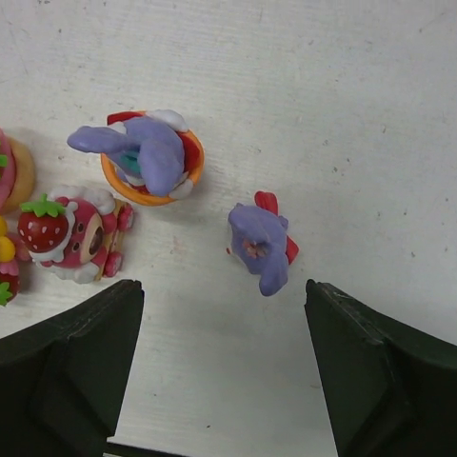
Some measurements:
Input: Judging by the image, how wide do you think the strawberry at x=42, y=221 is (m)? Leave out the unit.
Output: 0.020
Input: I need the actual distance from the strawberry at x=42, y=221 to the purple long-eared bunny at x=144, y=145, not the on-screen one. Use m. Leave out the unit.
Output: 0.062
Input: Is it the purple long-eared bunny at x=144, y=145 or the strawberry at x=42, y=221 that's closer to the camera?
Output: purple long-eared bunny
